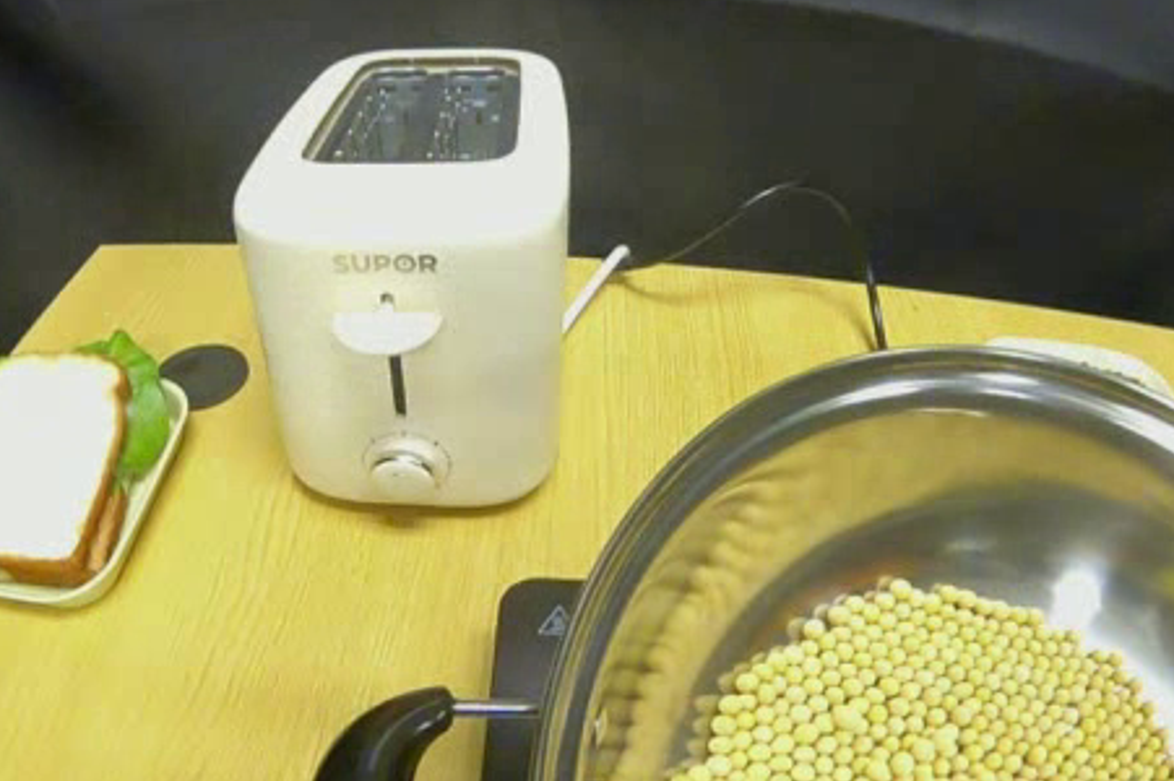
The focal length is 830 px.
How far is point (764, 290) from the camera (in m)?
0.491
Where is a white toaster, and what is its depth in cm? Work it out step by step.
Pixel: (399, 282)
Edge pixels: (248, 279), (568, 279)
Span in pixels = 568 - 248 = 320 px
Real span: about 10.6 cm
Depth = focal length * real span / span in pixels = 830 * 10.6 / 320 = 27.5 cm
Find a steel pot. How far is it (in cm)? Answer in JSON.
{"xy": [1105, 488], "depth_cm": 21.3}
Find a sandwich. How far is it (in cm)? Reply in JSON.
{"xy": [29, 469], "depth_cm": 30.9}
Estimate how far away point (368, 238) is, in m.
0.245
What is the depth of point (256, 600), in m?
0.310
